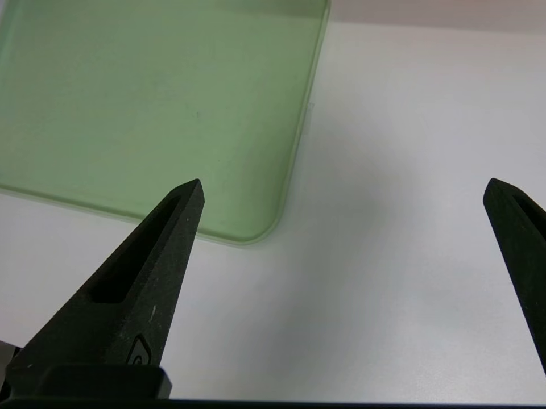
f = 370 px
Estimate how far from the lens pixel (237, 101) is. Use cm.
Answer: Estimated at 36.0 centimeters.
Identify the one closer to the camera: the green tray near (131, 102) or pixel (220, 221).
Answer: The closer one is pixel (220, 221).
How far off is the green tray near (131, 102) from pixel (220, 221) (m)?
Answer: About 0.164 meters apart.
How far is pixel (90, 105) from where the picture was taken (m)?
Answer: About 0.409 meters.
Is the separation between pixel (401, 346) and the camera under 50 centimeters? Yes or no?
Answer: yes
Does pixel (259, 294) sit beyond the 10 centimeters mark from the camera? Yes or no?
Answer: yes
